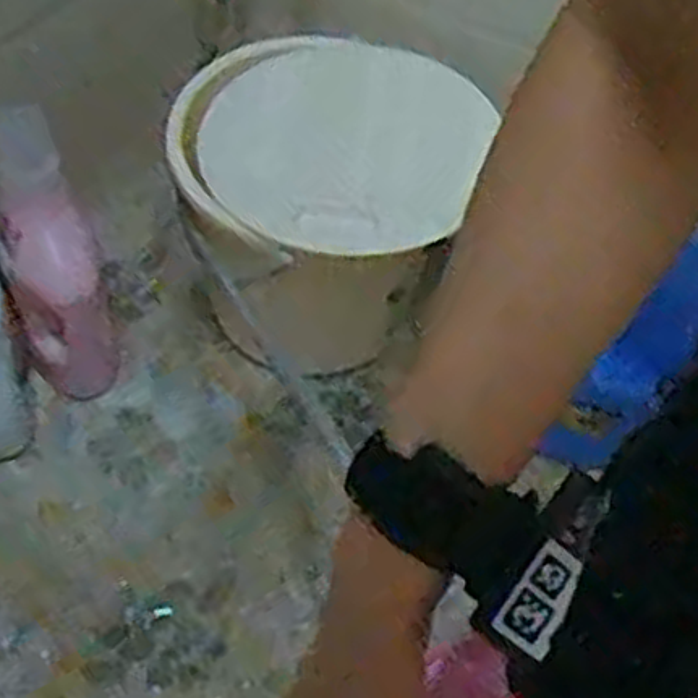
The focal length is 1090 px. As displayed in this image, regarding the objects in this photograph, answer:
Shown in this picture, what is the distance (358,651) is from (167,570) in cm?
20.2

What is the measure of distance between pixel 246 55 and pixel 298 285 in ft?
0.83

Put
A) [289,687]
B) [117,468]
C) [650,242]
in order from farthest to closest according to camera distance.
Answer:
[117,468] > [289,687] > [650,242]

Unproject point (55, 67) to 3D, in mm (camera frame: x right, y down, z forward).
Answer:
(-254, -245, 952)

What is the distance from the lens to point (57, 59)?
95.0 cm

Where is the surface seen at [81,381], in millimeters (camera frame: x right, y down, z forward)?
(-275, 32, 1159)

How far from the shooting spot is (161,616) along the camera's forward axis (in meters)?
1.04

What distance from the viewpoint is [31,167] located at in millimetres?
993

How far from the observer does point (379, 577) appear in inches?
42.02

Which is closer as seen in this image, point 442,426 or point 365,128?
point 442,426

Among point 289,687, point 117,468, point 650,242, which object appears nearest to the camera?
point 650,242

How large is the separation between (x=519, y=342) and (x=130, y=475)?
809 millimetres

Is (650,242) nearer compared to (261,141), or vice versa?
(650,242)

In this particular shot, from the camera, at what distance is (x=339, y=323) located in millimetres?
1152

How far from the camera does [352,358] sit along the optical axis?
3.963ft

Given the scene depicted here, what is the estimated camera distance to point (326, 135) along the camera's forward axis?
1.07m

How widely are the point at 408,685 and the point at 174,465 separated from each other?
0.33 meters

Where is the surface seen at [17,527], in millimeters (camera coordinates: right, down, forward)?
(-318, 170, 1097)

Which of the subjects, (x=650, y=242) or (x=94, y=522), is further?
(x=94, y=522)

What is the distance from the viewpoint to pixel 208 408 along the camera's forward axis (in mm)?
1185

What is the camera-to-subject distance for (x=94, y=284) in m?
1.14

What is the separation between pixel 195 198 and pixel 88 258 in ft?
0.46

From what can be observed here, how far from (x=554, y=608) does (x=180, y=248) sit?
872 millimetres
